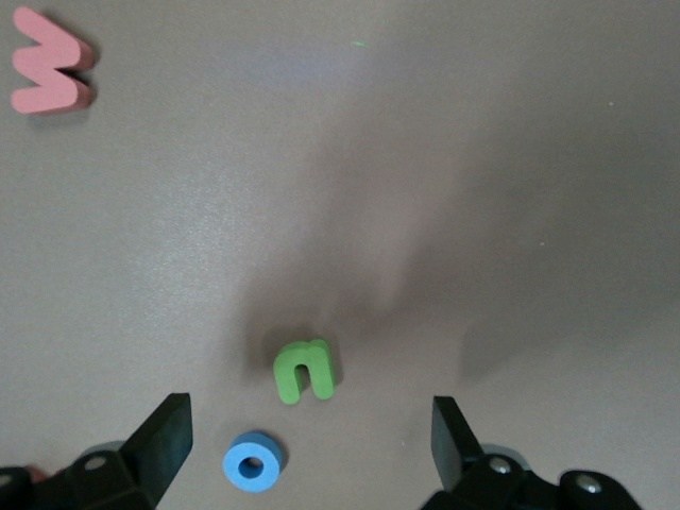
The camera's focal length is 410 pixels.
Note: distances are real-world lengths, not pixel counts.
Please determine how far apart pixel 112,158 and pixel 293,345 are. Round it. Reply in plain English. The distance separating pixel 112,158 and pixel 293,345 is roughly 10 cm.
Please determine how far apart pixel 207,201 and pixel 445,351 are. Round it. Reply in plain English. The straight-line distance between pixel 207,201 and pixel 445,351 is 11 cm.
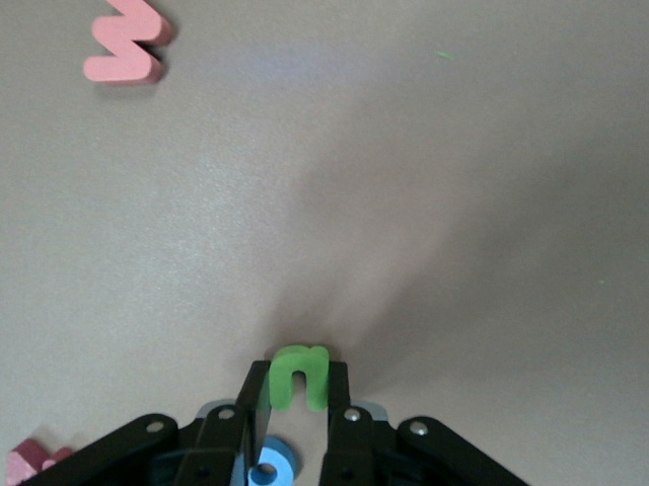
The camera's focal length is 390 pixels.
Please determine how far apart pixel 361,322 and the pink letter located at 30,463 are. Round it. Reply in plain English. The distance separating pixel 361,322 and the pink letter located at 30,463 is roughly 16 cm.
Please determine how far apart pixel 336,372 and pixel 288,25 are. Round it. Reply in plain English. The straight-line distance between pixel 336,372 and pixel 288,25 is 13 cm.
